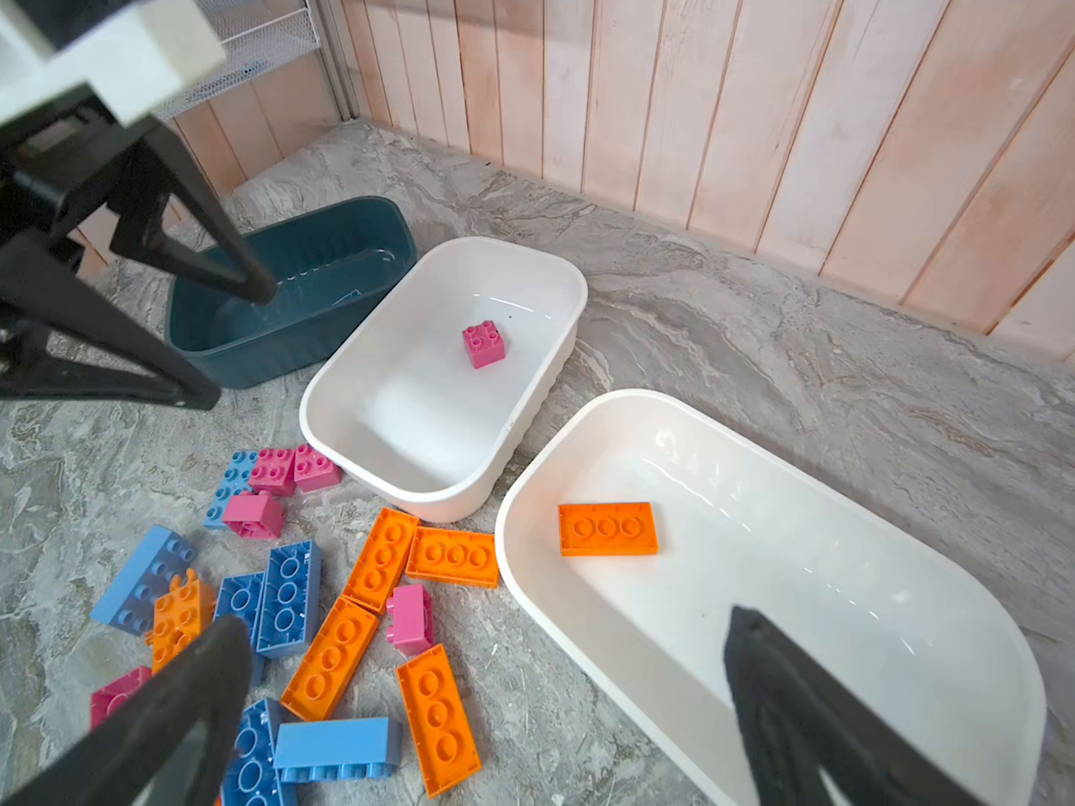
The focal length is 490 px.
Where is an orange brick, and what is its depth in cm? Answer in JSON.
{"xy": [607, 529], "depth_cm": 33.7}
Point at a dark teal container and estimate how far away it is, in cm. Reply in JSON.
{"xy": [303, 342], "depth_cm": 45.4}
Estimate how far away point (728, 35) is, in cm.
43.8
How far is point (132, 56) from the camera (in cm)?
13.4
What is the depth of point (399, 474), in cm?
39.3
